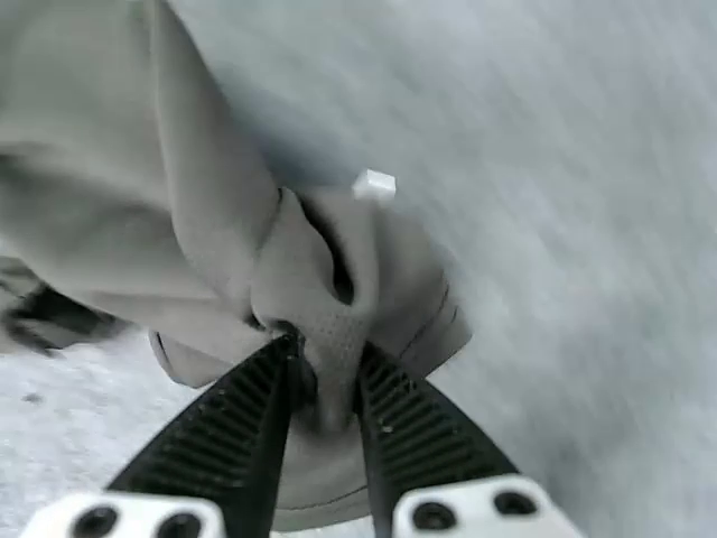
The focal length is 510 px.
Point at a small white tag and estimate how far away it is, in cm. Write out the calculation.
Position in the image: (374, 185)
Endpoints: (355, 182), (395, 192)
Span in the image = √((395 - 355)² + (192 - 182)²) = 41 px
Real span ≈ 1.9 cm
Depth = focal length · real span / span in the image = 510 · 1.9 / 41 = 23.6 cm
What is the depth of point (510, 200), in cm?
23.5
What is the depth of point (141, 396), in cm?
26.2
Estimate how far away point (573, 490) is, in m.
0.266
